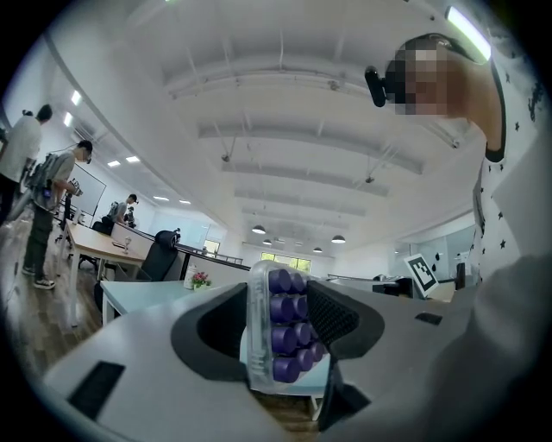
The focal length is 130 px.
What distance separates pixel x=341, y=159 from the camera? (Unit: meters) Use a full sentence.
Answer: The camera is separated from pixel x=341, y=159 by 2.9 m.
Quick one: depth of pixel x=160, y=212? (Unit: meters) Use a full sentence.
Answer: The camera sees pixel x=160, y=212 at a depth of 5.0 m.
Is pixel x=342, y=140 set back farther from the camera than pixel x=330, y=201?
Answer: No.
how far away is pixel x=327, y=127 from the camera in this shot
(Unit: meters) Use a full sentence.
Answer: In this image, the depth of pixel x=327, y=127 is roughly 2.1 m.
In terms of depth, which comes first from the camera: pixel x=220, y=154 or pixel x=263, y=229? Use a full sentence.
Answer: Looking at pixel x=220, y=154 and pixel x=263, y=229, what sits nearer the lens is pixel x=220, y=154.
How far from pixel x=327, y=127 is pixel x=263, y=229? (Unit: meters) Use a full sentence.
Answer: A straight line from pixel x=263, y=229 to pixel x=327, y=127 would be 3.5 m long.
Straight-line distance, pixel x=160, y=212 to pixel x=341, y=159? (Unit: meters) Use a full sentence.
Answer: Going straight from pixel x=160, y=212 to pixel x=341, y=159 covers 7.6 m.
